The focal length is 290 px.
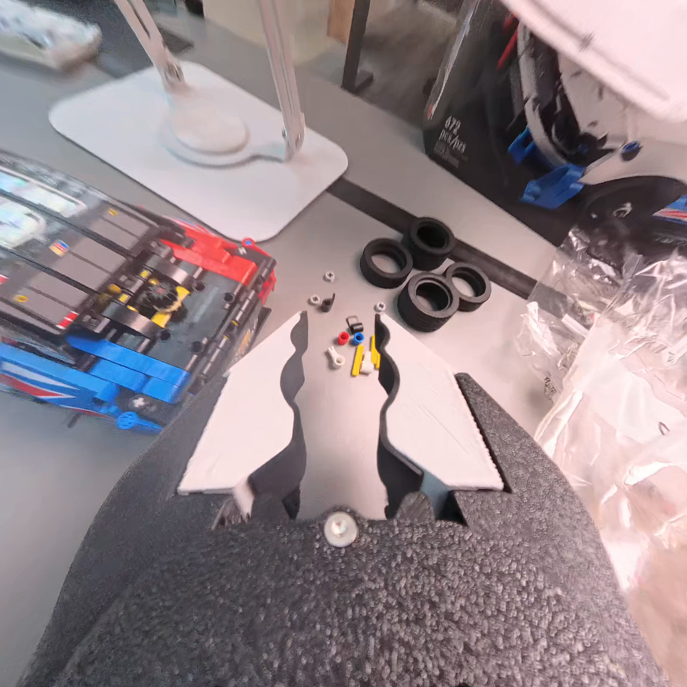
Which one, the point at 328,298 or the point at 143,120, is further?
the point at 143,120

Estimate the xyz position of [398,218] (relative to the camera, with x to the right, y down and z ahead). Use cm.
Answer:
(5.3, -12.2, 28.0)

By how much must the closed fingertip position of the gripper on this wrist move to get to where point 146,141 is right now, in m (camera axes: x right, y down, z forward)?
(-0.174, -0.163, 0.101)

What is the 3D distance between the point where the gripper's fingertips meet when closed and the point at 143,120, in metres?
0.29

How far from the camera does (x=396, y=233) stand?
0.27 m

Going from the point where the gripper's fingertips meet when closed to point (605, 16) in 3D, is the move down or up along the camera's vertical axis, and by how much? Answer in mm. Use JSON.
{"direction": "up", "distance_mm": 112}

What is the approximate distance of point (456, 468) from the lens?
66mm

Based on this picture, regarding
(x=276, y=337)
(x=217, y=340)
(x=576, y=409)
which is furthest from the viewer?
(x=576, y=409)

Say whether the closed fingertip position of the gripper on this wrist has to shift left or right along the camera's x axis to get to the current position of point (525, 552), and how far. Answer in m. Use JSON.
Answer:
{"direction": "right", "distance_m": 0.033}

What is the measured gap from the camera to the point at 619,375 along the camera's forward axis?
0.637 ft

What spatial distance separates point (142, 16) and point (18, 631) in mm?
401

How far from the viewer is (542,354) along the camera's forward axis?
0.23 m

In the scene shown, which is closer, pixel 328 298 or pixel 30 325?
pixel 30 325

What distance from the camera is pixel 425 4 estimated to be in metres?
2.58

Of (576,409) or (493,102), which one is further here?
(493,102)

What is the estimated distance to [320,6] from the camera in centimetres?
210.8

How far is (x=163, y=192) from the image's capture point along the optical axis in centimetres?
23.4

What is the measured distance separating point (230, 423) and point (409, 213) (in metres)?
0.28

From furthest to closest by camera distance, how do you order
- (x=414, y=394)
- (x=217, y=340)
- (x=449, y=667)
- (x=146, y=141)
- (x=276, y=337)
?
(x=146, y=141) > (x=217, y=340) > (x=276, y=337) > (x=414, y=394) > (x=449, y=667)

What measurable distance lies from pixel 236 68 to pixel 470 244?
0.34 metres

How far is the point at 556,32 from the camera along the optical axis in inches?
4.51

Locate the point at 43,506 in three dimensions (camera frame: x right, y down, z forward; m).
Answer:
(-0.147, 0.080, 0.141)

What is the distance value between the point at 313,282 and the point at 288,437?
0.17 meters

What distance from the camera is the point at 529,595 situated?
44mm

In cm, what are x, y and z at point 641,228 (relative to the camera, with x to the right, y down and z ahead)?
(25.9, -10.0, 25.1)

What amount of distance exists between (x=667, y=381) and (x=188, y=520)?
0.29 m

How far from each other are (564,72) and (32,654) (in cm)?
46.1
